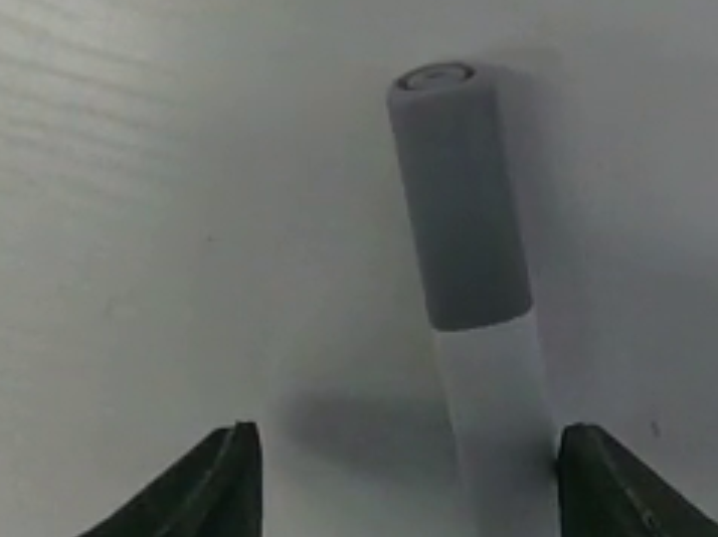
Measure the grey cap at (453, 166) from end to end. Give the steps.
Actual span ≈ 3.3 cm
Endpoints: (436, 64), (481, 325)
Span in the image = √((481 - 436)² + (325 - 64)²) = 265 px
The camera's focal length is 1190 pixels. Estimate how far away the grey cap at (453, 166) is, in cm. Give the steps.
Depth = focal length × actual span / span in the image = 1190 × 3.3 / 265 = 14.8 cm
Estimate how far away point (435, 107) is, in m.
0.137
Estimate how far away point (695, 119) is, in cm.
14.5
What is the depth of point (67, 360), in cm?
15.5
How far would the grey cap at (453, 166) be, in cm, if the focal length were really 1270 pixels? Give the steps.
Depth = focal length × actual span / span in the image = 1270 × 3.3 / 265 = 15.8 cm
